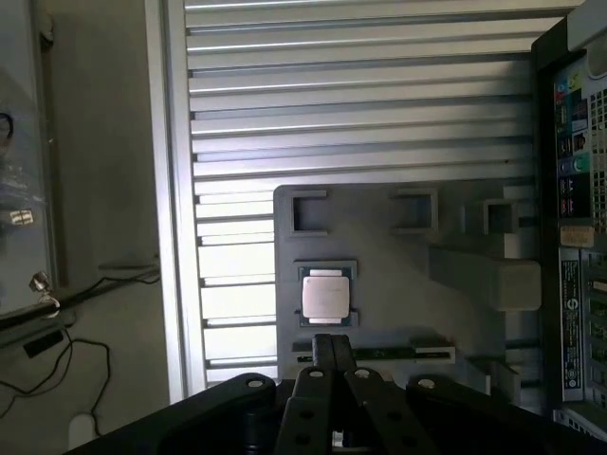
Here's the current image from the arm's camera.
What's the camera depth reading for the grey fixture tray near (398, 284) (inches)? 13.6 in
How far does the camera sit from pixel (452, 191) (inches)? 13.5 in
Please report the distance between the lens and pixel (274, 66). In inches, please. 13.7 in
